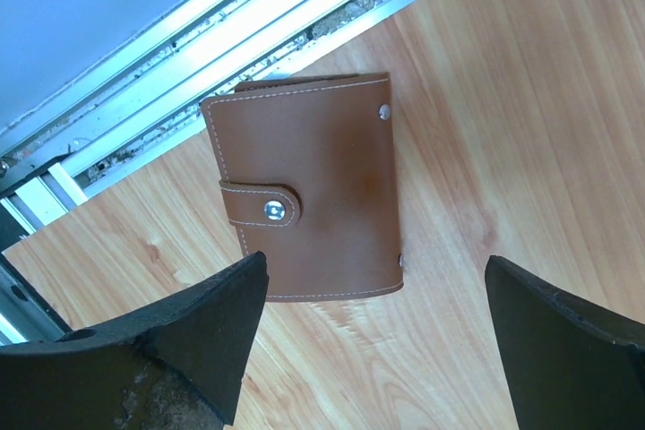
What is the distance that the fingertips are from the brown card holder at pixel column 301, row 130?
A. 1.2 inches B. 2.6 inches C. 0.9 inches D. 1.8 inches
B
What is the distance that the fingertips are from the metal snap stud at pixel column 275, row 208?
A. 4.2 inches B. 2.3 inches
B
